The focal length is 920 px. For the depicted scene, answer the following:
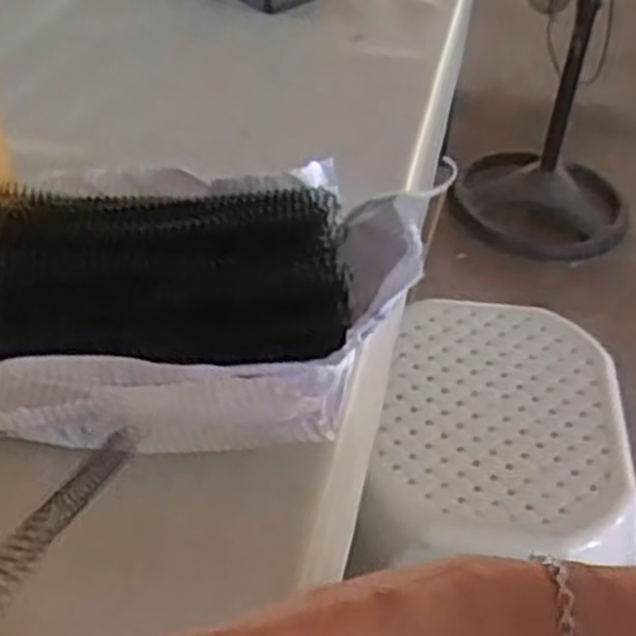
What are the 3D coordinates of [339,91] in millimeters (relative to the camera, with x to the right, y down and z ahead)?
(20, -210, 853)

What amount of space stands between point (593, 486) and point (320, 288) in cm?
40.2

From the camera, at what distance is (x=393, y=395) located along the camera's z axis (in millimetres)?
889

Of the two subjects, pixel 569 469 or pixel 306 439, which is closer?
pixel 306 439

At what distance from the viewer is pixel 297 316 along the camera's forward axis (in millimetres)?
537

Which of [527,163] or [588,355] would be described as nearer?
[588,355]

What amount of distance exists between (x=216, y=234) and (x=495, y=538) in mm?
386

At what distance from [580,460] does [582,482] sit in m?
0.02

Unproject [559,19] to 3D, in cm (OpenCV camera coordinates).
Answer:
(42.3, -52.3, 162.2)

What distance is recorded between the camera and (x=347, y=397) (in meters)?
0.55

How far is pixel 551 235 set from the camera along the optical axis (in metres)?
1.80

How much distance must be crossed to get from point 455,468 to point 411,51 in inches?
15.20

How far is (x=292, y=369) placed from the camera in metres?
0.52

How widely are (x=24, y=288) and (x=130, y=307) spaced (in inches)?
2.53

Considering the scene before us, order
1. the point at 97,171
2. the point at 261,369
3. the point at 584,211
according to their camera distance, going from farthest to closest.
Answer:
1. the point at 584,211
2. the point at 97,171
3. the point at 261,369

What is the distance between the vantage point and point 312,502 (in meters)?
0.49

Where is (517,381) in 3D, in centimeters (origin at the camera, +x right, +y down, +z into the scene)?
(19.5, 6.2, 90.9)

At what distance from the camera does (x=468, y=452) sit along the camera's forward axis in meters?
0.85

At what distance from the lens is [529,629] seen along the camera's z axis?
1.118 ft

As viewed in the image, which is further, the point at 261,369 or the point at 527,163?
the point at 527,163

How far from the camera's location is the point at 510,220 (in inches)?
71.71

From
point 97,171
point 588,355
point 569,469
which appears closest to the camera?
point 97,171

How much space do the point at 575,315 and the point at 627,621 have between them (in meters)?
1.39
